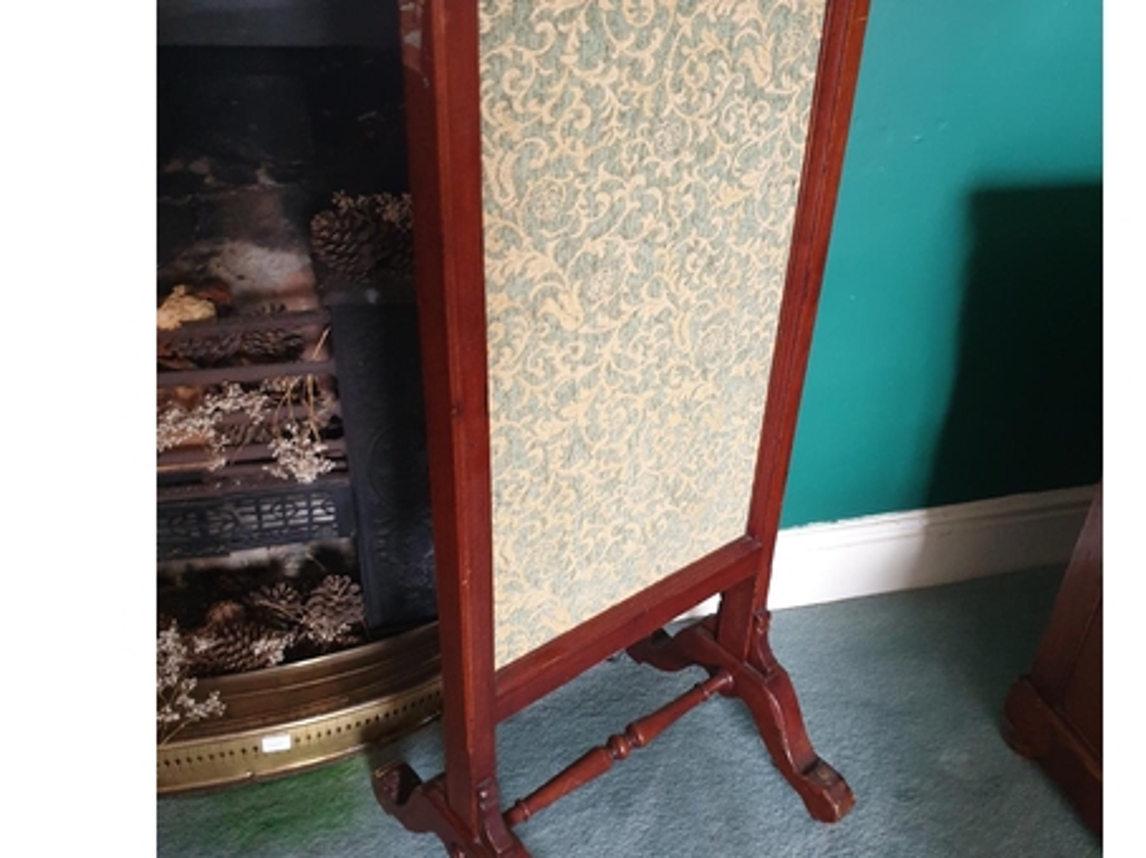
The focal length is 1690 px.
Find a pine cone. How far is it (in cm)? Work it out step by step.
Location: (364, 235)
Edges: (311, 243), (410, 230)
Apparent span = √((410 - 311)² + (243 - 230)²) = 100 px
Real span ≈ 9.5 cm
Depth = focal length × real span / apparent span = 1690 × 9.5 / 100 = 160.6 cm
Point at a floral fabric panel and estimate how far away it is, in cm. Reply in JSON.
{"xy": [632, 276], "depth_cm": 136.9}
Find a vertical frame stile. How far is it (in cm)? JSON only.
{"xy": [450, 334], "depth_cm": 127.0}
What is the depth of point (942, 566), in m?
2.111
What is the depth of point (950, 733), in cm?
187.9
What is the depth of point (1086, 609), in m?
1.709
